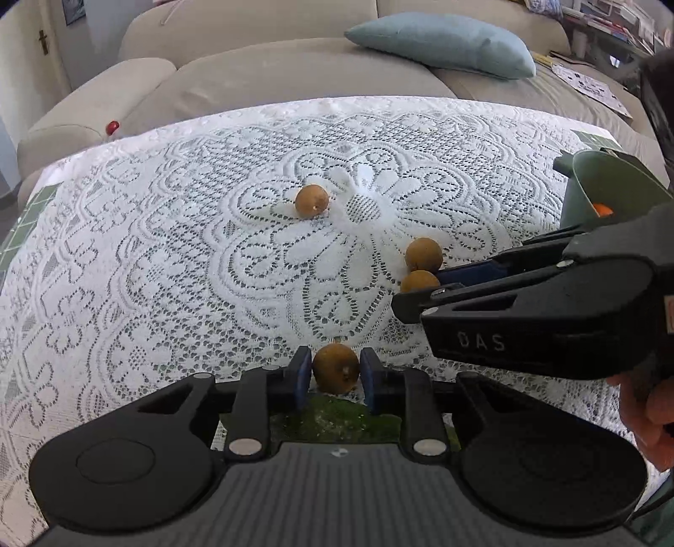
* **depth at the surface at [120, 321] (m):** 0.196
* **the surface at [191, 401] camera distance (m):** 0.077
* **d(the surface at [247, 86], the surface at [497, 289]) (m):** 0.574
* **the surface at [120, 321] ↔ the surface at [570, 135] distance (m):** 0.683
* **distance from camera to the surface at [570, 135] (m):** 0.404
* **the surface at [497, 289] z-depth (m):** 0.108
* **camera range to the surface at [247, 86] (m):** 0.487
